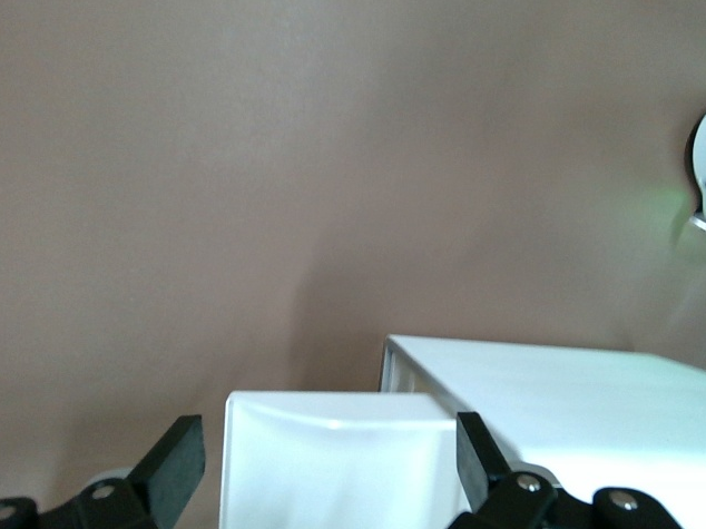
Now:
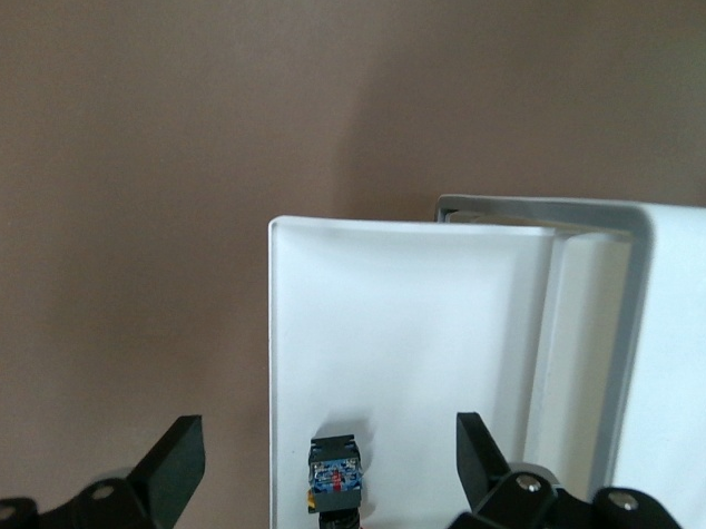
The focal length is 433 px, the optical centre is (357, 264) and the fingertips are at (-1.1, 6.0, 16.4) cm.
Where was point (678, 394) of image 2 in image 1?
out of view
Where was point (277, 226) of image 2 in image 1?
[233, 404]
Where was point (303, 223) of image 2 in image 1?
[255, 407]
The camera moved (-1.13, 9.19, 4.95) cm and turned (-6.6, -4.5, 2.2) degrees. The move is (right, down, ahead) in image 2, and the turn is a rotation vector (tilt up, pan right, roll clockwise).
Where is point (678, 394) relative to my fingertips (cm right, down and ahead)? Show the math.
Same point in image 1: out of view, so can't triangulate
Depth by eye: about 20.1 cm
Right of the camera: about 15.1 cm
Down from the camera: about 6.1 cm
From the fingertips = (right, down, depth) - fingertips = (15.1, 6.1, 20.1) - (-1.1, 6.0, 16.4) = (16.2, 0.1, 3.7) cm
Between the fingers? no
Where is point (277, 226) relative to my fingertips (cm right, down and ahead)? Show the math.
Same point in image 1: (233, 404)
Lens distortion: small
Corrected for the turn = (233, 404) rotated by (6.6, 4.5, -2.2) degrees = (276, 352)
Parallax in y = 352 - 226 = 126 px
Pixels from centre = 352 - 264 = 88 px
Depth = (focal length * move down - pixels from centre * move ahead) / parallax = (433 * 9.19 - 88 * 4.95) / 126 = (3979.27 - 435.6) / 126 = 3543.67 / 126 = 28.1 cm
Right of the camera = (x - centre x) * depth / focal length = (277 - 357) * 28.1 / 433 = -5.2 cm
Down from the camera = (y - centre y) * depth / focal length = (226 - 264) * 28.1 / 433 = -2.5 cm
From the fingertips = (right, down, depth) - fingertips = (-5.2, -2.5, 28.1) - (-1.1, 6.0, 16.4) = (-4.1, -8.5, 11.7) cm
Between the fingers? no
